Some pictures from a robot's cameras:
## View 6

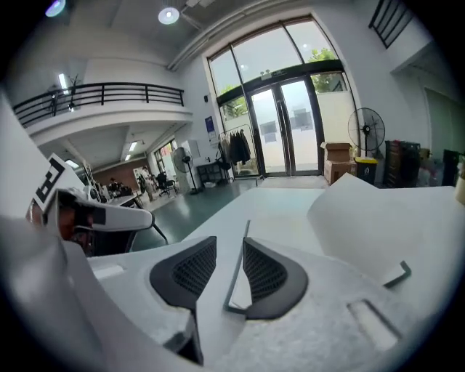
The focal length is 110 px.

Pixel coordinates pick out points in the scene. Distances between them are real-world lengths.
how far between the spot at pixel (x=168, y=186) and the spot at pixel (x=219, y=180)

280cm

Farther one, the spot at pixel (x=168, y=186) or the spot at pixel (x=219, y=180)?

The spot at pixel (x=168, y=186)

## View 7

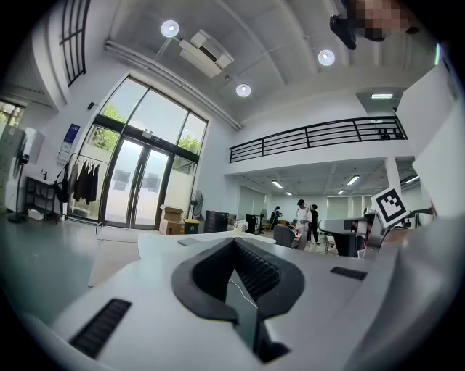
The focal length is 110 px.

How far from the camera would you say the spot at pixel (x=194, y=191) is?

345cm

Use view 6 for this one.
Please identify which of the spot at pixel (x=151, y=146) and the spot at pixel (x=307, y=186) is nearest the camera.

The spot at pixel (x=307, y=186)

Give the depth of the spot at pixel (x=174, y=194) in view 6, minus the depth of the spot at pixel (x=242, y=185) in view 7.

-125cm

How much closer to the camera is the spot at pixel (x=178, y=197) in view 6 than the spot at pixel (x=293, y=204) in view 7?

285cm

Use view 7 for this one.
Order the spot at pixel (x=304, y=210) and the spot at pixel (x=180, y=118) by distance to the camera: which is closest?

The spot at pixel (x=304, y=210)

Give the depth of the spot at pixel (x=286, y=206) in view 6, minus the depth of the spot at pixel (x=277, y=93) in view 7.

-332cm

